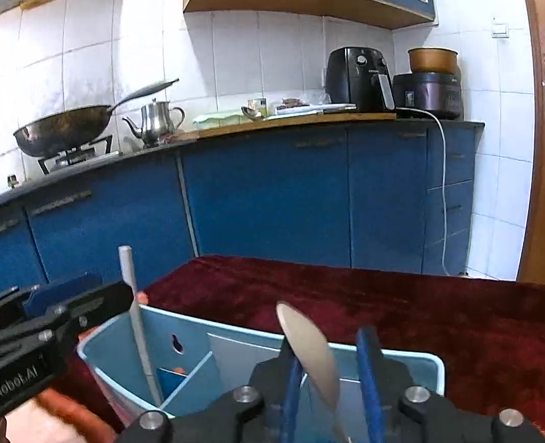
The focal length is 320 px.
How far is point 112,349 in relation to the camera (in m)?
0.174

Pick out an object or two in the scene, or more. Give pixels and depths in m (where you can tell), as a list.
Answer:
- kettle [154,119]: 0.995 m
- counter [275,125]: 0.708 m
- holder [435,361]: 0.111 m
- wok [65,130]
- white utensil [137,325]: 0.188 m
- air fryer [359,76]: 1.042 m

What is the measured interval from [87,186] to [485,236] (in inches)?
61.01

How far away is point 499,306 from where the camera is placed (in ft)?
0.903

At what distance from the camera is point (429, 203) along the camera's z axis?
43.17 inches

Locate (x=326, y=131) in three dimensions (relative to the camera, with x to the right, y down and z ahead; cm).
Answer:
(13.9, -24.6, 82.2)

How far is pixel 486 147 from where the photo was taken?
114.2cm

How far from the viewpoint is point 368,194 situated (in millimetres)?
943

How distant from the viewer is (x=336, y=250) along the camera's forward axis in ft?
3.077

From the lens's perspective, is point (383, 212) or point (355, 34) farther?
point (355, 34)

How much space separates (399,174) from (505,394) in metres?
0.901

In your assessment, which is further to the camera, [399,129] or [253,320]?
[399,129]

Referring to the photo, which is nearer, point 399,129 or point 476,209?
point 399,129

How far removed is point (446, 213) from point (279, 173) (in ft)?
2.609

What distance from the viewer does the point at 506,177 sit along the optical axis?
108.4cm

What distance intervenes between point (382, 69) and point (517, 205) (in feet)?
2.685

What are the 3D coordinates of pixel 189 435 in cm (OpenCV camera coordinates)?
(-2.3, 5.1, 6.3)

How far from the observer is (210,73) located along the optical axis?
1121mm
